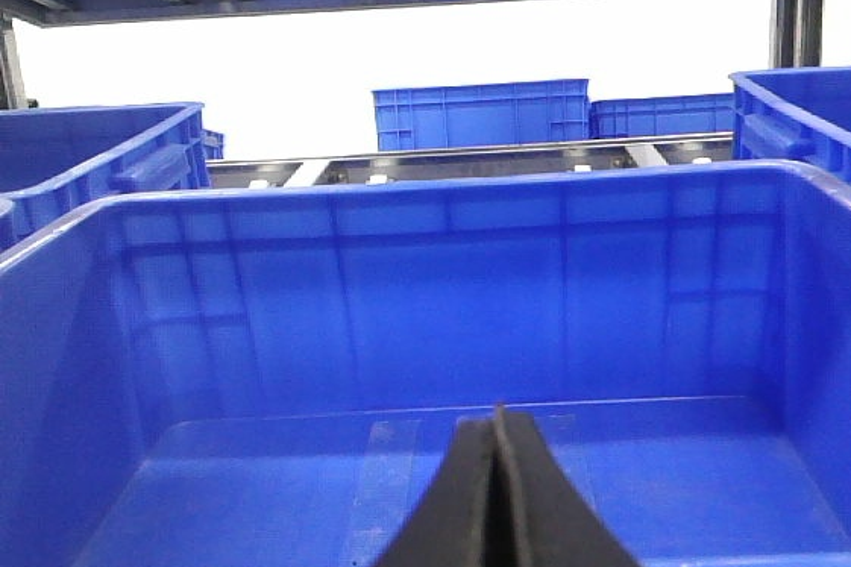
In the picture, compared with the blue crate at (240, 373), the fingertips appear lower.
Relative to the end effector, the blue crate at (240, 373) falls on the left.
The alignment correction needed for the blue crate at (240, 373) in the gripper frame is 16.5 cm to the left and 16.9 cm down.
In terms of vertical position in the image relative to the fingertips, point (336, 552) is further down.
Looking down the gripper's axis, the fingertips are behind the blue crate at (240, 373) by 34.2 cm.
